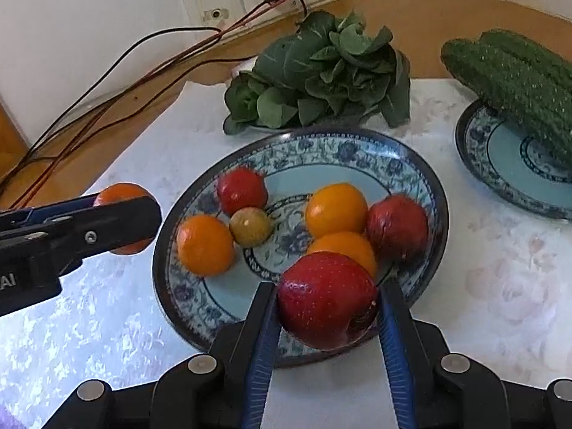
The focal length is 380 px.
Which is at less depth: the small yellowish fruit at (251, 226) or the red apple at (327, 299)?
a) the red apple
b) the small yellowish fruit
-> a
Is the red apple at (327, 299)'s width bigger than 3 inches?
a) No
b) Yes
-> a
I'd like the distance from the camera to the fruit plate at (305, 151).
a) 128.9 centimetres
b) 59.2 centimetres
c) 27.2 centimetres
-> c
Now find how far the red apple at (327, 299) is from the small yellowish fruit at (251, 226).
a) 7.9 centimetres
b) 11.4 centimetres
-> b
